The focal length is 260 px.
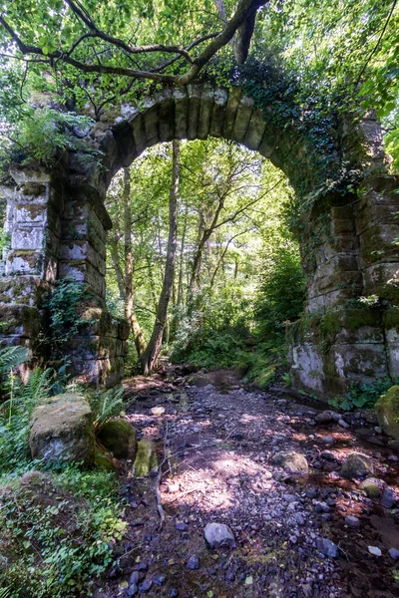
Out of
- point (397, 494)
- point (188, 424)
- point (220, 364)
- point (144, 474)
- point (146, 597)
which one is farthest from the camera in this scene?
point (220, 364)

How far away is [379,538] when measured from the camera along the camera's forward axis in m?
1.48

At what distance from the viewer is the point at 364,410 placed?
3.33 meters

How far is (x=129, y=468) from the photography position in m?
2.28

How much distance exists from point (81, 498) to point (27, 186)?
390cm

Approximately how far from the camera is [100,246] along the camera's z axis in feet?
15.1

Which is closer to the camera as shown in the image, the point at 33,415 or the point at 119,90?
the point at 33,415

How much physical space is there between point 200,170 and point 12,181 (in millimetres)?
7674

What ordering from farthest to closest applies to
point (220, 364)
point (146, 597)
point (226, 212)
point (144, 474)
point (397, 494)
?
point (226, 212)
point (220, 364)
point (144, 474)
point (397, 494)
point (146, 597)

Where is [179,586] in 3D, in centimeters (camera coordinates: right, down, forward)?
(-9, 134, 123)

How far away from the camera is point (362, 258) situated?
4129 mm

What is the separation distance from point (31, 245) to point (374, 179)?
5055mm

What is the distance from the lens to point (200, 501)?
1.83 meters

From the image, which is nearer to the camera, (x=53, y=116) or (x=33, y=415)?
(x=33, y=415)

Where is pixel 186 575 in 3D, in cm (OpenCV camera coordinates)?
(-7, 134, 128)

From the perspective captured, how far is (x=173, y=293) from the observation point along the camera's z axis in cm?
1405

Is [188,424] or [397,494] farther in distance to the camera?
[188,424]

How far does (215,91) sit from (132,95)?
1.76 metres

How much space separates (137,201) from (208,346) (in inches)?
248

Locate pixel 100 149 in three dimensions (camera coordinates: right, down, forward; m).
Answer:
(-1.69, -2.53, 4.50)

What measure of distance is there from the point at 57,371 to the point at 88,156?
3.29 meters

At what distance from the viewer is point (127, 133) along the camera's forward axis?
16.4 feet

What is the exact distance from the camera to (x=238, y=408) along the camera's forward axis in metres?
4.07
